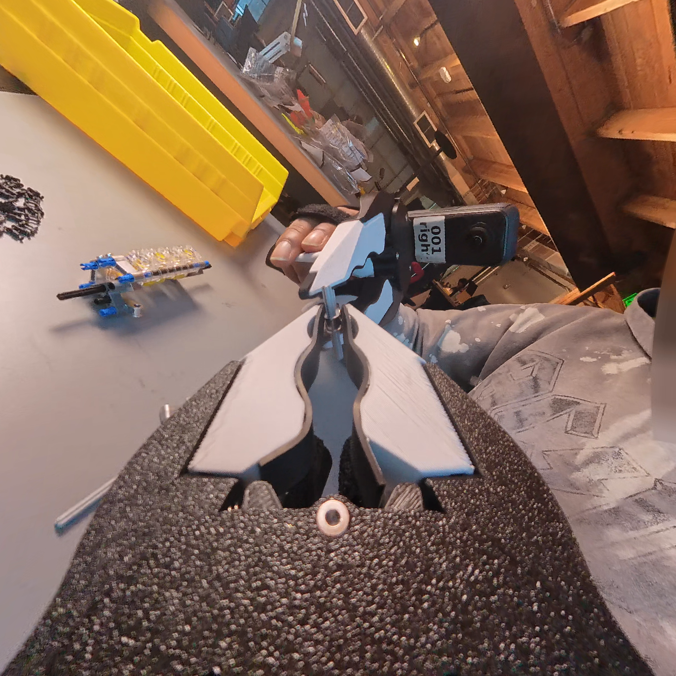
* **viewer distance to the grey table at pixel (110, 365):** 19 cm
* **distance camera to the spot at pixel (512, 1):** 269 cm
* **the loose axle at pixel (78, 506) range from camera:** 13 cm
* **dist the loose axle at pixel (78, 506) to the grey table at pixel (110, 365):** 8 cm
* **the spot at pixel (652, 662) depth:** 19 cm
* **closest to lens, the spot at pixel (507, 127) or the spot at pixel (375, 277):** The spot at pixel (375, 277)
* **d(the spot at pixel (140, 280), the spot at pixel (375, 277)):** 18 cm
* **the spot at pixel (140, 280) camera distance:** 21 cm
